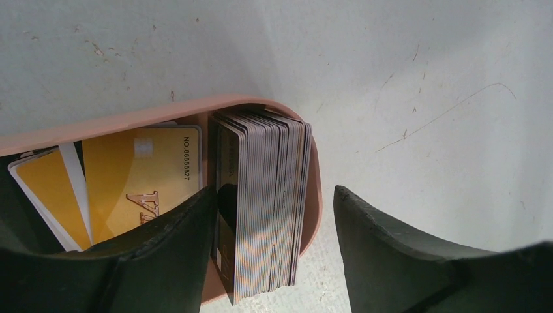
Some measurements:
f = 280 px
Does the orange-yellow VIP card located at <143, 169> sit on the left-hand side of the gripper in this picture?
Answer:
Yes.
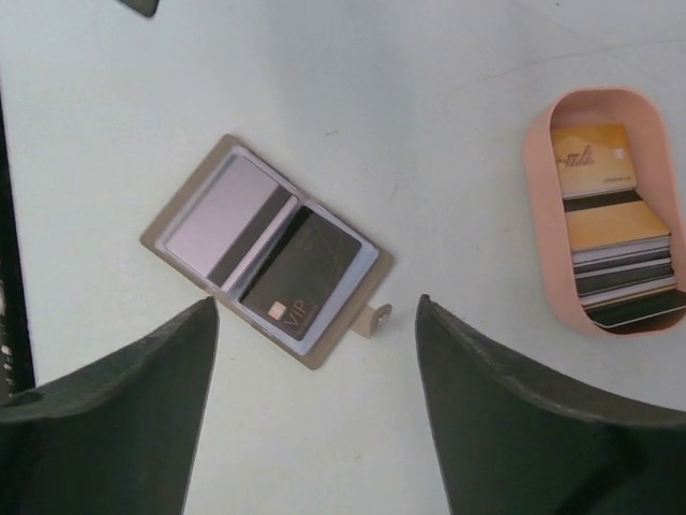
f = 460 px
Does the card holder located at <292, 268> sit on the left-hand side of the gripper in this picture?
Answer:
Yes.
